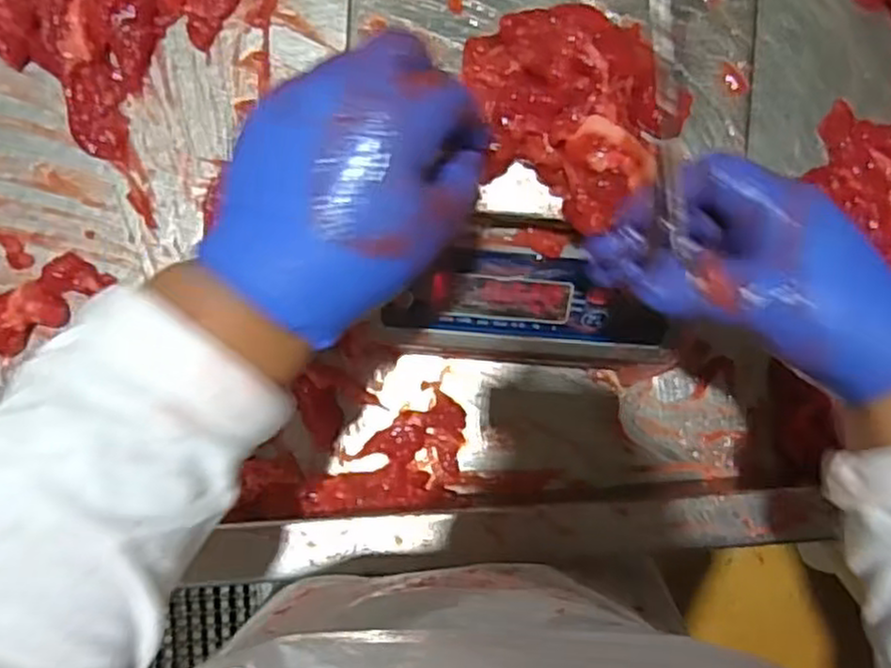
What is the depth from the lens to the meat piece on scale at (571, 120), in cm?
38.7
